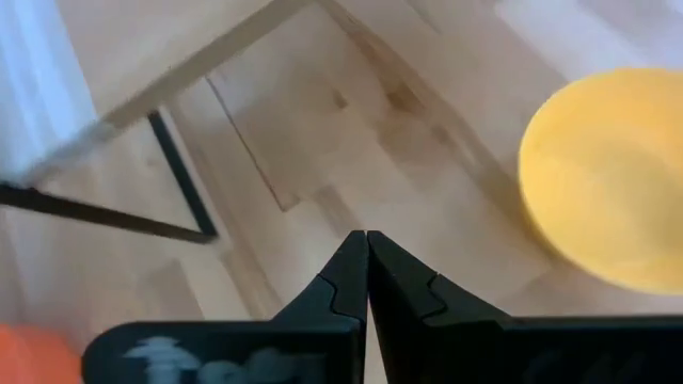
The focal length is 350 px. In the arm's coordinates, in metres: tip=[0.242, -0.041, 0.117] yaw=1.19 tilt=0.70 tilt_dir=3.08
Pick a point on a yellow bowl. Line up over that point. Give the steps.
Yellow bowl: at (601, 150)
Spot straight below the gripper: (407, 276)
Gap right in the image ≈ 0.126 m
Gap up in the image ≈ 0.074 m
Image right, in the arm's axes = (cos(yaw), sin(yaw)) = (cos(1.19), sin(1.19)) = (0.372, 0.928)
Image up, in the arm's axes = (-sin(yaw), cos(yaw)) = (-0.928, 0.372)
Move = gap right × image right + gap up × image up = 0.126 × (0.372, 0.928) + 0.074 × (-0.928, 0.372) = (-0.022, 0.144) m
Goal = tip + move = (0.242, -0.041) + (-0.022, 0.144) = (0.220, 0.103) m
Length of the move = √((-0.022)² + 0.144²) = 0.146 m
Lined up before the move (within 0.02 m)? 0.146 ≥ 0.02, so no
